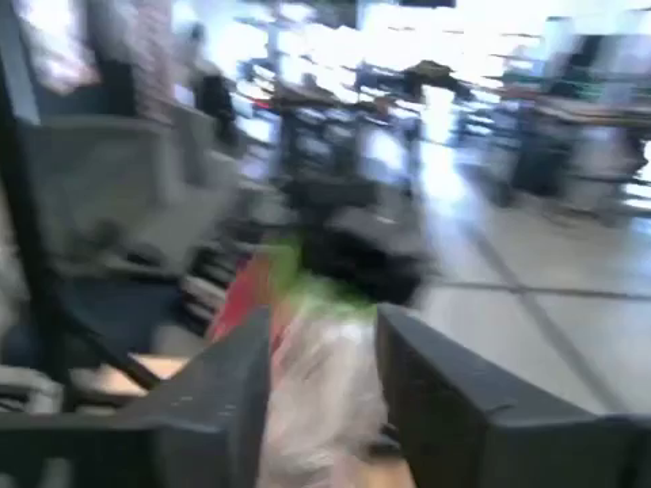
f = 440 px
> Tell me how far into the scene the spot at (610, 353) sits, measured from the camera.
2240 mm, roughly.
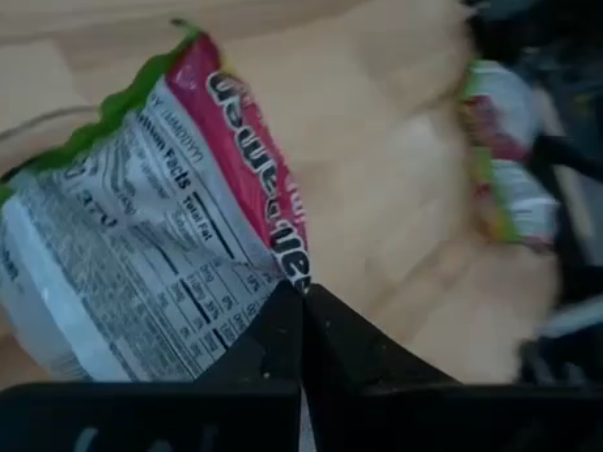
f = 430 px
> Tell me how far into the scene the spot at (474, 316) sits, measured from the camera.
489 mm, roughly.
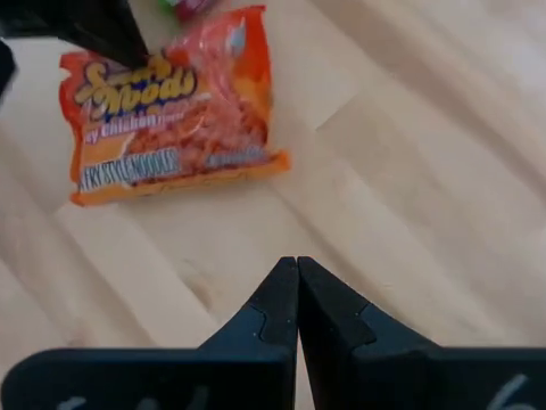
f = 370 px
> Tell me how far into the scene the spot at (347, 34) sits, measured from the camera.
269 mm, roughly.
